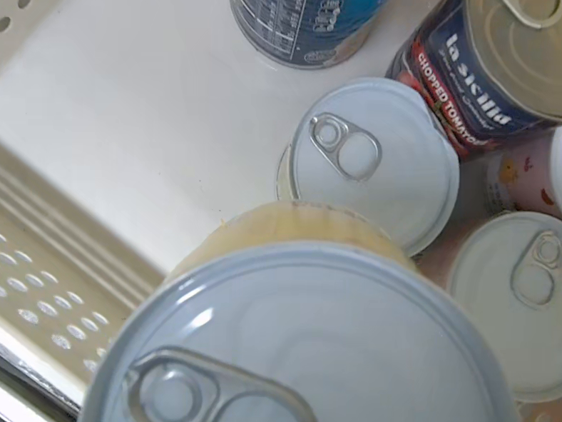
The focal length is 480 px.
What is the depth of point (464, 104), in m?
0.196
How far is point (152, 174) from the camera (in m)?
0.254
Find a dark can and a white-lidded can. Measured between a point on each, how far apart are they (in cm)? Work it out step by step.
Dark can: pixel (531, 53), depth ≈ 17.1 cm
White-lidded can: pixel (370, 157), depth ≈ 20.8 cm
Offset across the image ≈ 6.0 cm
Depth offset = 20.8 − 17.1 = 3.7 cm
Distance = √(offset across the image² + depth offset²) = √(6.0² + 3.7²) = 7.0 cm
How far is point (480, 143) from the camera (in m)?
0.212
